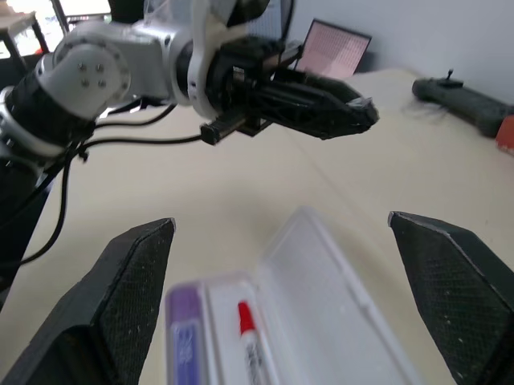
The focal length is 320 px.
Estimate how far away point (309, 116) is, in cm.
19.0
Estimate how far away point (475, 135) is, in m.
0.536
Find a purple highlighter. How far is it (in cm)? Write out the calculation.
Pixel: (185, 334)
Opposite edges: (167, 336), (201, 334)
Size in the image = √((201 − 167)² + (336 − 334)²) = 34 px
Real size ≈ 3.0 cm
Depth = focal length × real size ÷ size in the image = 320 × 3.0 ÷ 34 = 28.2 cm
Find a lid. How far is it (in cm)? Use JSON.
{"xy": [300, 274], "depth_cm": 26.4}
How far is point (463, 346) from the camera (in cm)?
6.8
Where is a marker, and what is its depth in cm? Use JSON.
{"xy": [254, 360], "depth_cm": 25.4}
